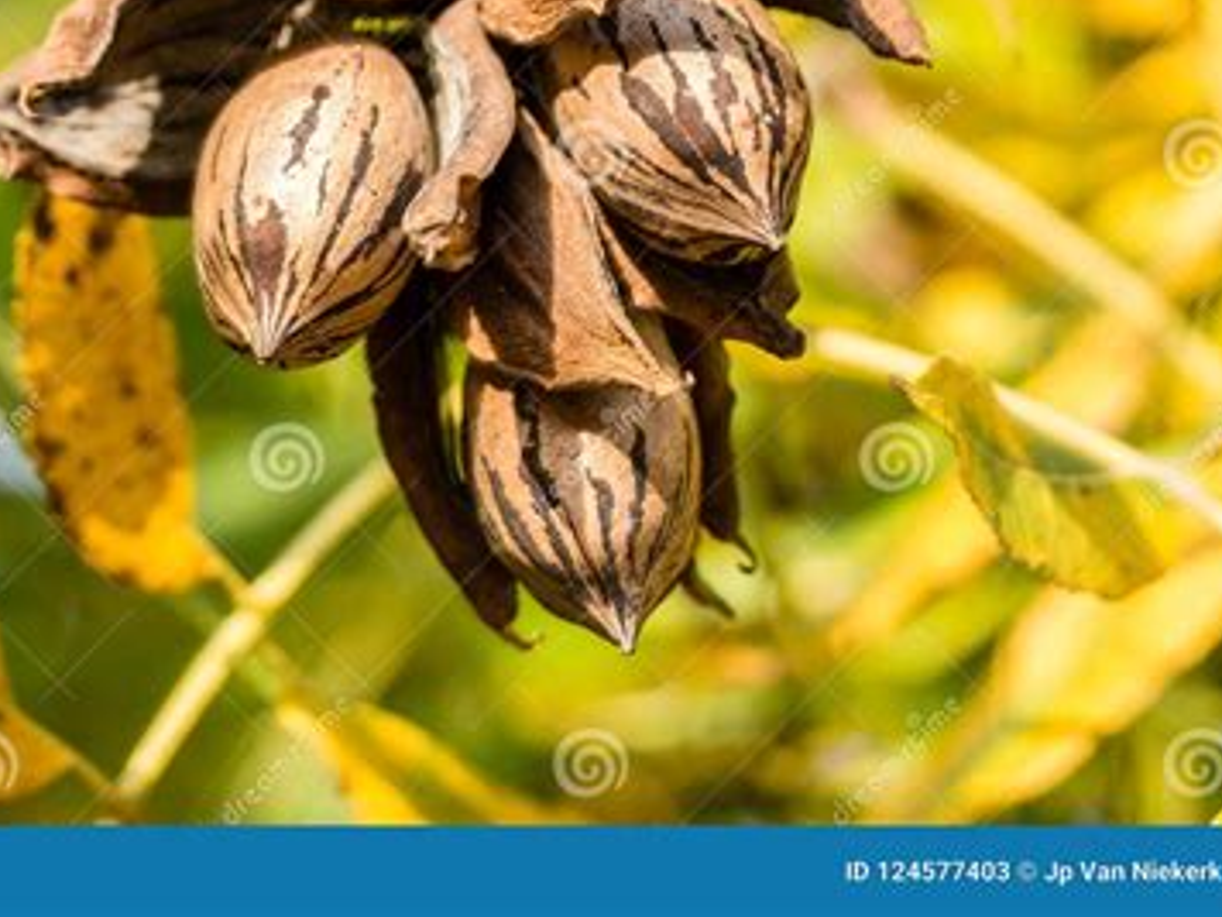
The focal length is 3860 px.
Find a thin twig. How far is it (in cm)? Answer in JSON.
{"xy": [248, 630], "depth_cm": 51.0}
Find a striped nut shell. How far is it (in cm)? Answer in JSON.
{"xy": [310, 200], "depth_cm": 40.3}
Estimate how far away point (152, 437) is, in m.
0.50
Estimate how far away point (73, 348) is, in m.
0.48
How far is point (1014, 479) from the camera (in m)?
0.46
